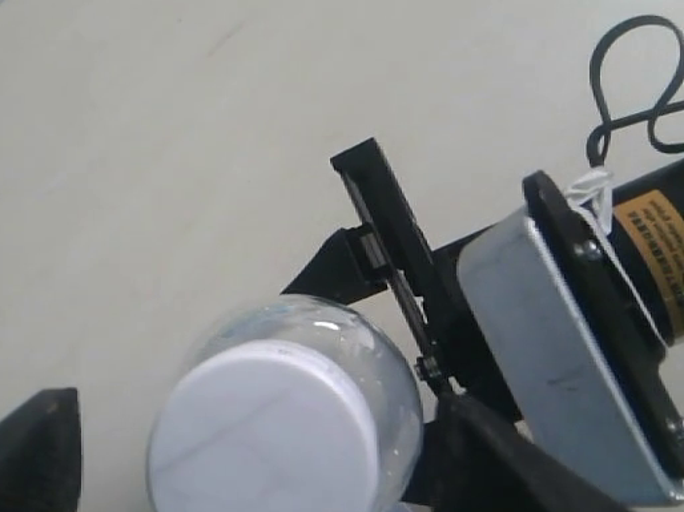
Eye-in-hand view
For alignment with the label at pixel (652, 222), is a left correction of the hand required? Return a boolean.
false
Up or down from the gripper's aim in the wrist cam: how far to the label at pixel (652, 222)?
1.8 cm up
how far is the label at pixel (652, 222) in front of gripper along the direction its pointing
7.9 cm
